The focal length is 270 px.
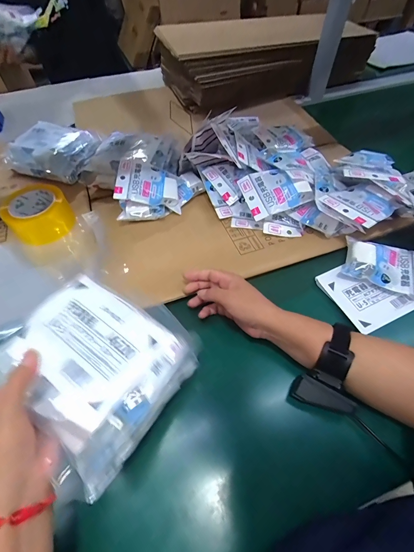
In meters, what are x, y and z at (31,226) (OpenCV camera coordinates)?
(-0.317, -0.090, 0.494)

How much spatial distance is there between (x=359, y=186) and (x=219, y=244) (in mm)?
264

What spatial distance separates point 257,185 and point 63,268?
0.378 metres

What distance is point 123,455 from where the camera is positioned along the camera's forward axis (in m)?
0.269

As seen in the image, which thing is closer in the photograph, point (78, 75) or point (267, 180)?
point (267, 180)

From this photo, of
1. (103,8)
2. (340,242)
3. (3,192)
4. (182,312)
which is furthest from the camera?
(103,8)

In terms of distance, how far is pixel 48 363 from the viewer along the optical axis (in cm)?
27.3

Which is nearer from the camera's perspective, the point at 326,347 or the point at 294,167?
the point at 326,347

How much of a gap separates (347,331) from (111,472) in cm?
30.7

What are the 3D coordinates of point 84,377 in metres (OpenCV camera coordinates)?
(-0.119, 0.099, 0.266)

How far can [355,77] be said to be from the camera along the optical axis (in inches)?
40.43

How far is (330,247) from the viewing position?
0.487 meters

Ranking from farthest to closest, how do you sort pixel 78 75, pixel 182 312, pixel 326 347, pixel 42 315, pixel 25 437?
pixel 78 75
pixel 182 312
pixel 326 347
pixel 42 315
pixel 25 437

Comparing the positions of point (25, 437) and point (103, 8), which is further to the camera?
point (103, 8)

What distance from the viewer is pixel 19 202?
1.684ft

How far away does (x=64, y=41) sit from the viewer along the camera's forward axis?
3.397ft

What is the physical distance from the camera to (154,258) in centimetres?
49.8

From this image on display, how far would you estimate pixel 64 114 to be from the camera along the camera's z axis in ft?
3.132

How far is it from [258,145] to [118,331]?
56.9cm

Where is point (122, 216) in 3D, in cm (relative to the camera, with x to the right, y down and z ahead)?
(-16.2, -11.4, 52.4)

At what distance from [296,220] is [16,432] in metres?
0.493

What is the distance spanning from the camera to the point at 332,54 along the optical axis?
0.787 meters

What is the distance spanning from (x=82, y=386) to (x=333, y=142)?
0.782 m
